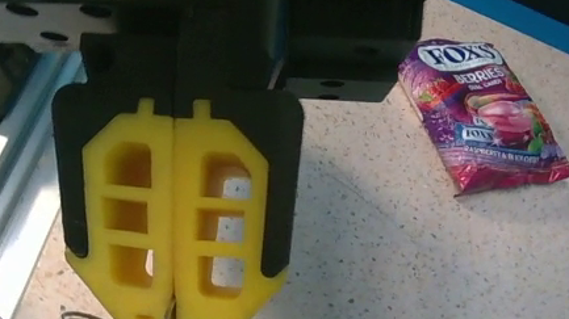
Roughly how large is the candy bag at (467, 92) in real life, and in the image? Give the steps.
Real size: about 15.0 cm
Edge pixels: (439, 39), (518, 185)
Apparent size = sqrt((518 - 439)^2 + (185 - 39)^2) = 166 px
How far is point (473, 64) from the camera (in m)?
0.454
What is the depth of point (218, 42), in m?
0.098
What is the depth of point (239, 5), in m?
0.097
